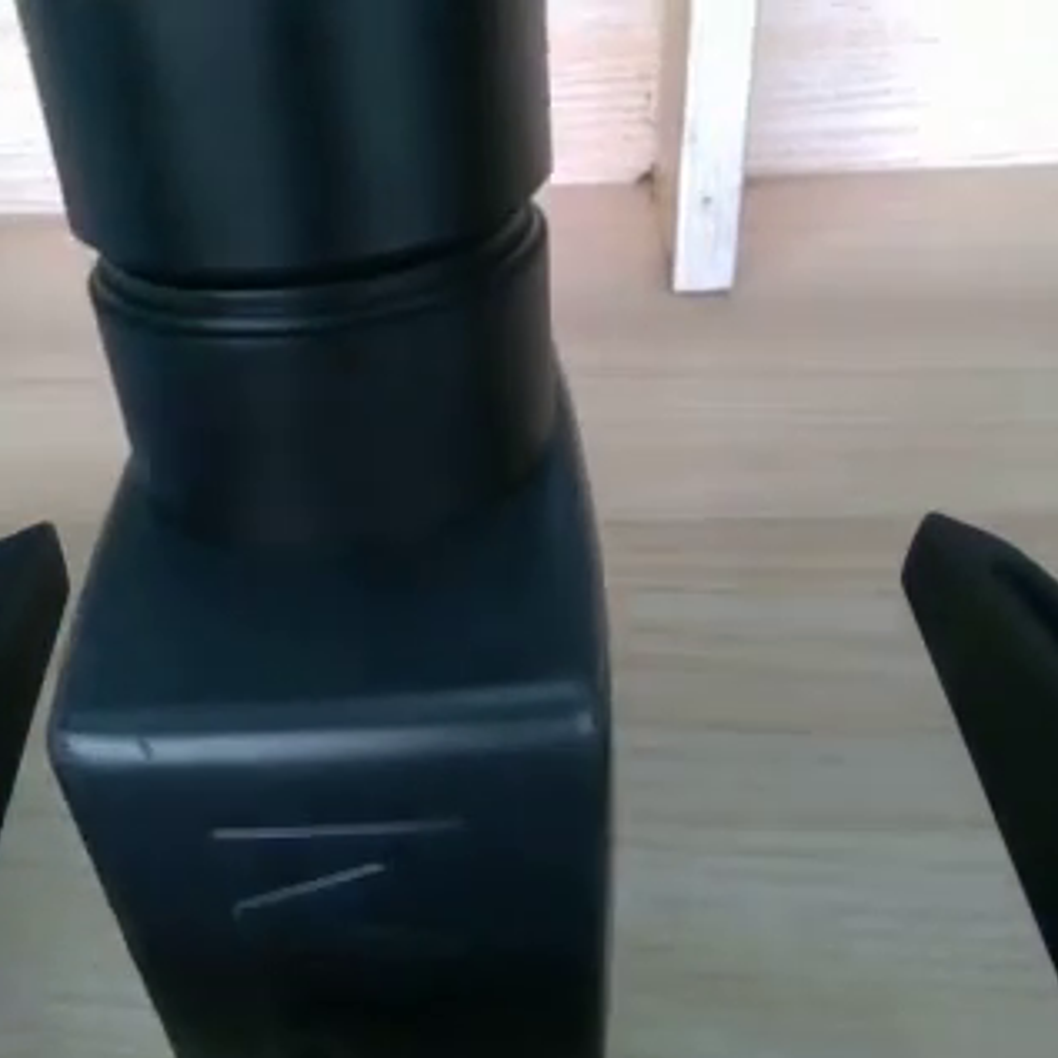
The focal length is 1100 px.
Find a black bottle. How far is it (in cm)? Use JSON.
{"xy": [335, 669], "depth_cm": 6.6}
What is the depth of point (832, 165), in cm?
38.2
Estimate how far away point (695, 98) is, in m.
0.29
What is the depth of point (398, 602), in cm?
6.9
